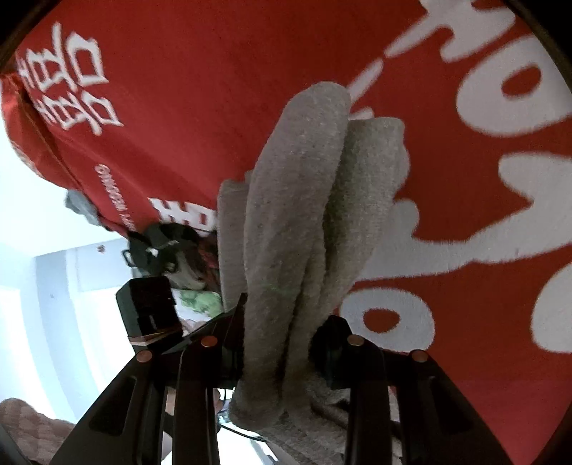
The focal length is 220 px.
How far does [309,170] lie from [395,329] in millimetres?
138

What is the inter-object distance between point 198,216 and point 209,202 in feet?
0.34

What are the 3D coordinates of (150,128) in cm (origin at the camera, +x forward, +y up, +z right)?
(26.7, 18.1, -20.6)

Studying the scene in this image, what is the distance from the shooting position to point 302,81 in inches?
7.83

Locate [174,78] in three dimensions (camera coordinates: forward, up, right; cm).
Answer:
(17.9, 19.1, -12.3)

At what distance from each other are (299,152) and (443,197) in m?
0.10

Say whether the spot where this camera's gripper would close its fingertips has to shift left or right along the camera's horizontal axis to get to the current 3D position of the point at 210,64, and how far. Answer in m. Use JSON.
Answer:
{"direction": "left", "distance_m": 0.075}

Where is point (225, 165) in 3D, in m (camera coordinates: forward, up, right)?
(0.346, 0.132, -0.094)

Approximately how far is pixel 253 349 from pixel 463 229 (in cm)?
13.3

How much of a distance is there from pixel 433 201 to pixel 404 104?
0.09 metres

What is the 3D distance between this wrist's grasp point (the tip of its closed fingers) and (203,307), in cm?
92.8

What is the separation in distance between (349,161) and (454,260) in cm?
9.0

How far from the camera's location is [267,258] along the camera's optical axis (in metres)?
0.08

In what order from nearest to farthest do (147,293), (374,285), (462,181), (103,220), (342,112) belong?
1. (342,112)
2. (462,181)
3. (374,285)
4. (147,293)
5. (103,220)

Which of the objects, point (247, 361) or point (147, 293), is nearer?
point (247, 361)

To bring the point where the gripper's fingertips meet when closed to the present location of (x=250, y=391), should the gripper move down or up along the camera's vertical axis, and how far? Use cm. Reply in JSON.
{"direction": "down", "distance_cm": 2.6}

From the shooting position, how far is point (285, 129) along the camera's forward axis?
0.261 ft

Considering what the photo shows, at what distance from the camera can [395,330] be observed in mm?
143

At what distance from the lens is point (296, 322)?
3.41 inches

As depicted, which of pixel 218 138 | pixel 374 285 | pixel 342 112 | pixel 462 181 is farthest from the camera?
pixel 218 138

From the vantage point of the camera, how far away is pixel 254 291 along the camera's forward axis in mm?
86

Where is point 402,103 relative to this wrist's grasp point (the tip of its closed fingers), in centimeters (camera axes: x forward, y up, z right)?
(0.3, 15.0, 9.8)

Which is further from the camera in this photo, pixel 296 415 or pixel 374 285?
pixel 374 285

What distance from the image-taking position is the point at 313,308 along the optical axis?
8.9 centimetres

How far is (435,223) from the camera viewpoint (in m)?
0.12

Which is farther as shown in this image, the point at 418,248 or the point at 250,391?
the point at 418,248

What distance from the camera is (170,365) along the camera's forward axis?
0.228 feet
